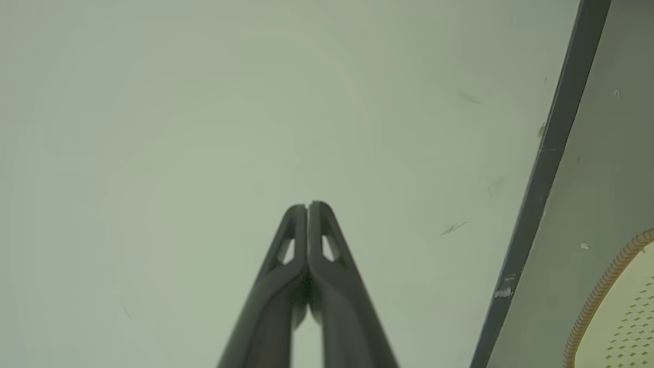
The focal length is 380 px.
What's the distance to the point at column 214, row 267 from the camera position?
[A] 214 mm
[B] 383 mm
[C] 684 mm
[C]

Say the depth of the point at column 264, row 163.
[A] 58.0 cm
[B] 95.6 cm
[A]

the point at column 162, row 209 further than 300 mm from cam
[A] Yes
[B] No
[A]

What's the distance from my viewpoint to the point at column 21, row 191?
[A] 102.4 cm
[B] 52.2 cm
[B]

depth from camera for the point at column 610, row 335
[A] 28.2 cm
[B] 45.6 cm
[B]

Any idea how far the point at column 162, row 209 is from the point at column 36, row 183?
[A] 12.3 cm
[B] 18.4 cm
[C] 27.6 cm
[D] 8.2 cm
[B]

